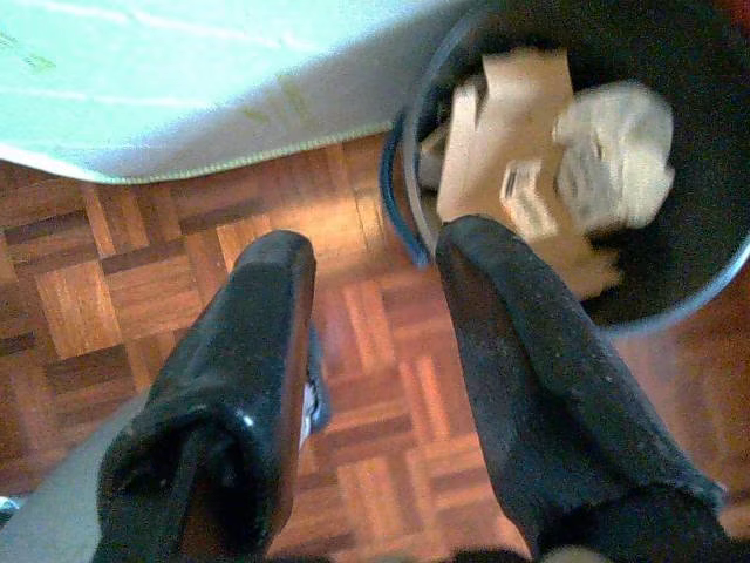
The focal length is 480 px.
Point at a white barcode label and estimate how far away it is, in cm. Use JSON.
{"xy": [522, 202], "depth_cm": 55.5}
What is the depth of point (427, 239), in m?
0.382
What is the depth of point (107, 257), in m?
0.685
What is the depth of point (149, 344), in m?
0.690
